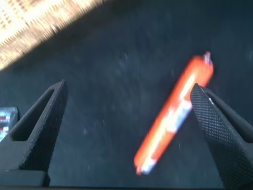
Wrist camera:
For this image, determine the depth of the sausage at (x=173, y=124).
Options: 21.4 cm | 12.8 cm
21.4 cm
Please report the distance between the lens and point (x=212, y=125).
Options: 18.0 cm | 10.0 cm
10.0 cm
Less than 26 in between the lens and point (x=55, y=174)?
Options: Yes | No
Yes
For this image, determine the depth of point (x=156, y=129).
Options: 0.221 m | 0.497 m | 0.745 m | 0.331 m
0.221 m
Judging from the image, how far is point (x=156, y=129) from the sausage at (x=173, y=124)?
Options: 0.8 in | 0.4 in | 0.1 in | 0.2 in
0.8 in
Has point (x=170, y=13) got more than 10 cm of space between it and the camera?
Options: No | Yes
Yes
